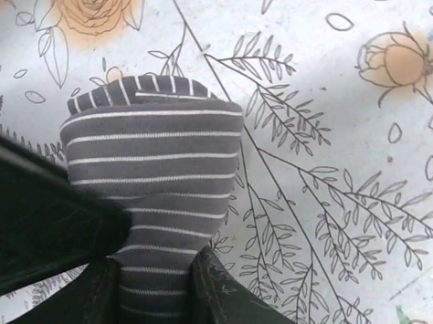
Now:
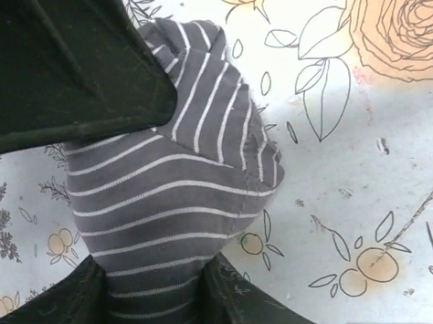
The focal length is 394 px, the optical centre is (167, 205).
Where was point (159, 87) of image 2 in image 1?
moved
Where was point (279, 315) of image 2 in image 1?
on the gripper
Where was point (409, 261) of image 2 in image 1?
out of view
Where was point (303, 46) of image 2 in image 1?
out of view
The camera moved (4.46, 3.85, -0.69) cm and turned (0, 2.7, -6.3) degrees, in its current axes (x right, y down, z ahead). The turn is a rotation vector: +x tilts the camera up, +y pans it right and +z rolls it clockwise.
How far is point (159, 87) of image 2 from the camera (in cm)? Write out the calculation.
Same point in image 1: it moved, so can't triangulate
Estimated depth ≈ 11.4 cm
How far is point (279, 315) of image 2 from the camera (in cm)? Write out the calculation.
Same point in image 1: it moves with the camera, so can't triangulate
Estimated depth ≈ 8.1 cm
